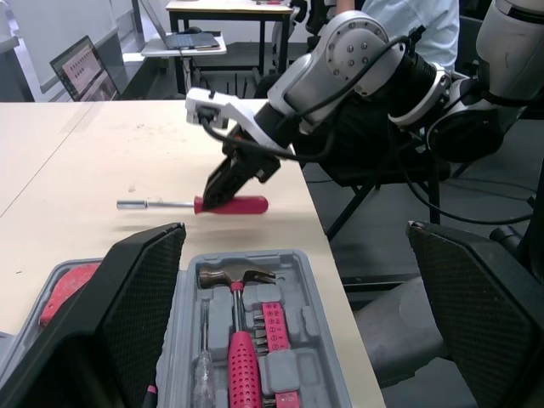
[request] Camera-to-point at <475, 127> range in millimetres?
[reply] 316mm.
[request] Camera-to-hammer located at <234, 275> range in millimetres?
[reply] 319mm.
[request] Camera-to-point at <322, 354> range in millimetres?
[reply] 260mm.
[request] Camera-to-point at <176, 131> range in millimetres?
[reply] 606mm.
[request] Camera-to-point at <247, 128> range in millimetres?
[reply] 335mm.
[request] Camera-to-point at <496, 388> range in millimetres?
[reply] 65mm.
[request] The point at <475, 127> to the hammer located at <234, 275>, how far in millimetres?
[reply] 271mm.
